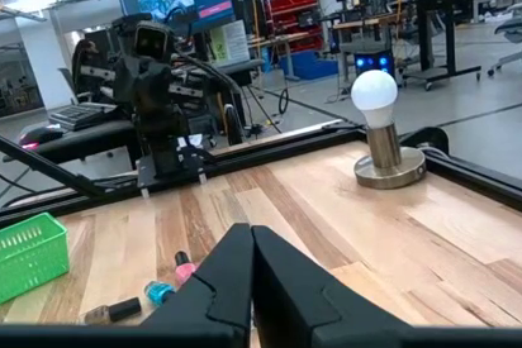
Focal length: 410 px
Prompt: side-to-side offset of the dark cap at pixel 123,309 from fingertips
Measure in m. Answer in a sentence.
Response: With respect to the gripper tips, the lateral displacement of the dark cap at pixel 123,309 is 0.101 m to the left.

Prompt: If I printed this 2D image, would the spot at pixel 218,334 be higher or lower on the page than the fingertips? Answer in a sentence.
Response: In the 2D image, the spot at pixel 218,334 appears lower than the fingertips.

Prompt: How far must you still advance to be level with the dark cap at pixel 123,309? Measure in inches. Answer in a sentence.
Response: Along the tool axis, the dark cap at pixel 123,309 sits beyond the tool tip by 9.5 in.

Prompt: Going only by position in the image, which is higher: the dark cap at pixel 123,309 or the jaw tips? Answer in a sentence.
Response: The jaw tips are higher in the image.

